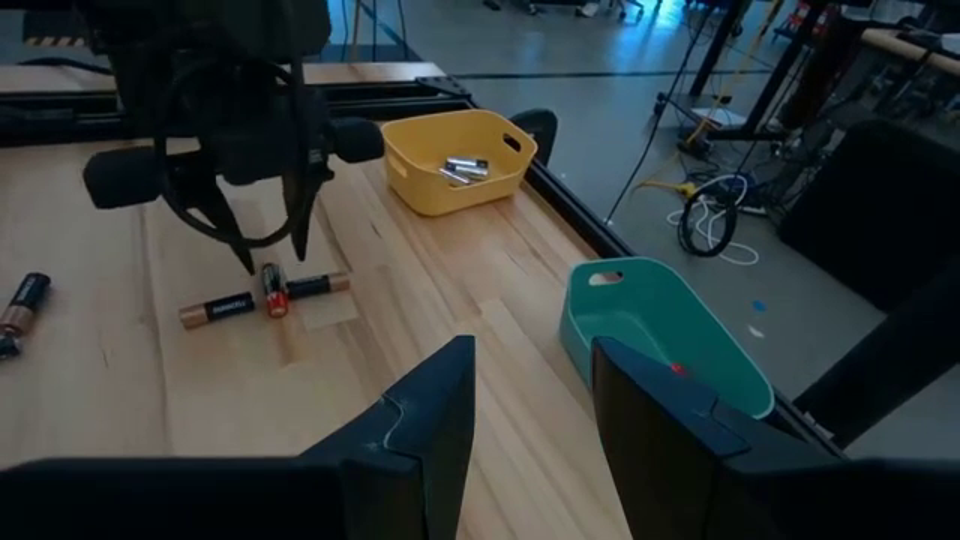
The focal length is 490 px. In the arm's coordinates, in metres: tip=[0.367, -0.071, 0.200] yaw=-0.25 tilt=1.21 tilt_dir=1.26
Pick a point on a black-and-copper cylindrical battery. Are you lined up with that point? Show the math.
Black-and-copper cylindrical battery: pixel (18, 315)
Going straight down, the gripper lands: below the picture
Error right in the picture ≈ -0.290 m
Error up in the picture ≈ 0.148 m
Picture right, in the arm's axes = (cos(yaw), sin(yaw)) = (cos(-0.25), sin(-0.25)) = (0.969, -0.247)
Picture up, in the arm's axes = (-sin(yaw), cos(yaw)) = (0.247, 0.969)
Move = error right · picture right + error up · picture up = -0.290 · (0.969, -0.247) + 0.148 · (0.247, 0.969) = (-0.244, 0.215) m
New position = tip + move = (0.367, -0.071) + (-0.244, 0.215) = (0.123, 0.144) m
Distance to move = √((-0.244)² + 0.215²) = 0.325 m
Lined up (within 0.02 m)? 0.325 ≥ 0.02, so no
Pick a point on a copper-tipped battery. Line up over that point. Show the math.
Copper-tipped battery: pixel (272, 275)
Going straight down, the gripper lands: below the picture
Error right in the picture ≈ -0.148 m
Error up in the picture ≈ 0.213 m
Picture right, in the arm's axes = (cos(yaw), sin(yaw)) = (cos(-0.25), sin(-0.25)) = (0.969, -0.247)
Picture up, in the arm's axes = (-sin(yaw), cos(yaw)) = (0.247, 0.969)
Move = error right · picture right + error up · picture up = -0.148 · (0.969, -0.247) + 0.213 · (0.247, 0.969) = (-0.091, 0.243) m
New position = tip + move = (0.367, -0.071) + (-0.091, 0.243) = (0.276, 0.172) m
Distance to move = √((-0.091)² + 0.243²) = 0.259 m
Lined up already (within 0.02 m)? 0.259 ≥ 0.02, so no
